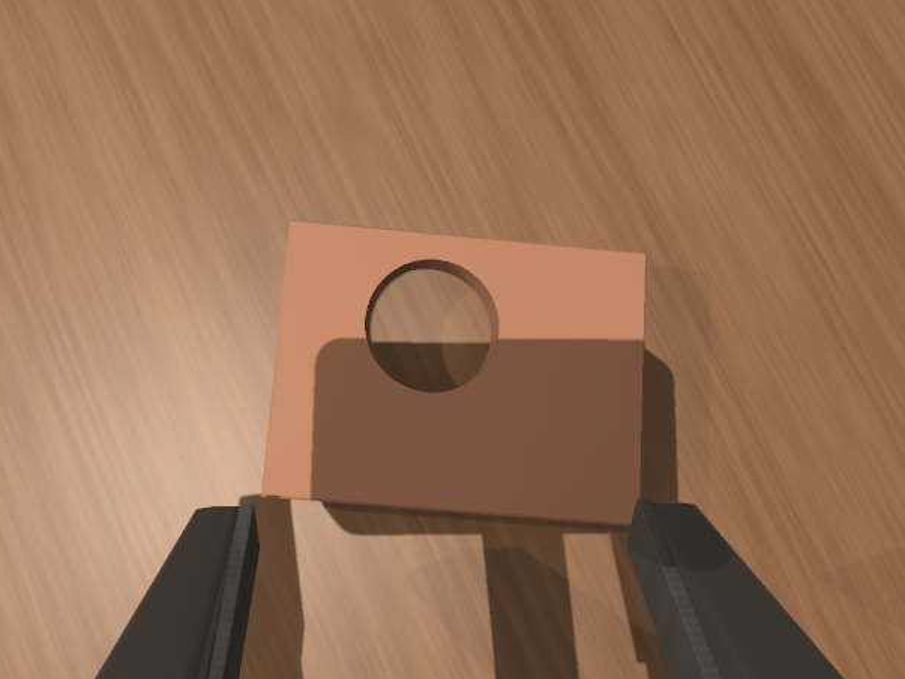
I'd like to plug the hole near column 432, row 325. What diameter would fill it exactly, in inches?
Approximately 1 inch.

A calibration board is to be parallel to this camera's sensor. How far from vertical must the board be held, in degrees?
Approximately 78°.

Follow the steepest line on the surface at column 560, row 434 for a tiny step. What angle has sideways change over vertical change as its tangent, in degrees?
Approximately 90°.

